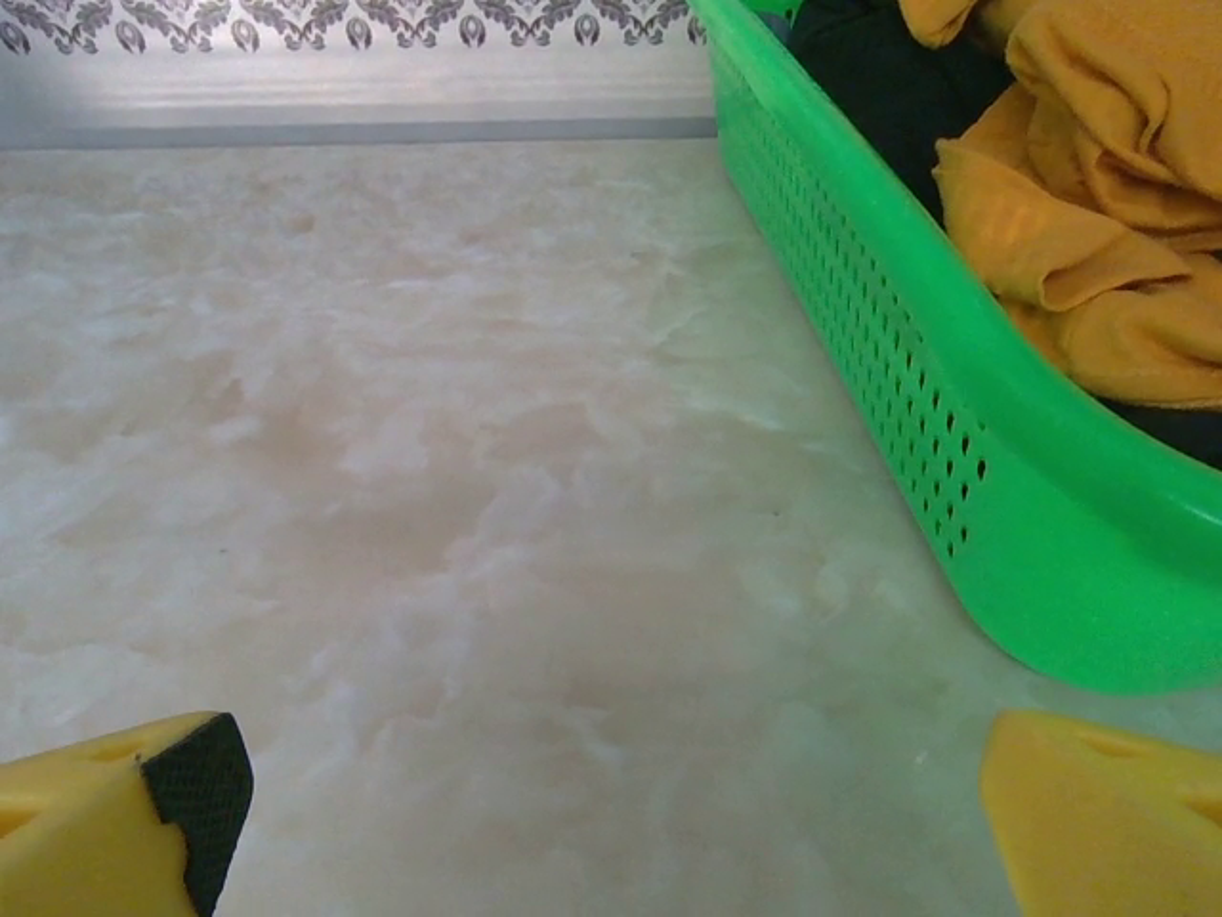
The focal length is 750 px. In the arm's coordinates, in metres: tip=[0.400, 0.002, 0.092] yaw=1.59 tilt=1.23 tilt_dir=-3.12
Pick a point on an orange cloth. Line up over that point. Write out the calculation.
Orange cloth: pixel (1108, 190)
Where the gripper would land: below the picture
Offset right in the picture ≈ 0.128 m
Offset up in the picture ≈ 0.145 m
Picture right, in the arm's axes = (cos(yaw), sin(yaw)) = (cos(1.59), sin(1.59)) = (-0.019, 1.000)
Picture up, in the arm's axes = (-sin(yaw), cos(yaw)) = (-1.000, -0.019)
Move = offset right · picture right + offset up · picture up = 0.128 · (-0.019, 1.000) + 0.145 · (-1.000, -0.019) = (-0.147, 0.125) m
Goal = tip + move = (0.400, 0.002) + (-0.147, 0.125) = (0.253, 0.127) m
Length of the move = √((-0.147)² + 0.125²) = 0.193 m
Already lined up (within 0.02 m)? 0.193 ≥ 0.02, so no
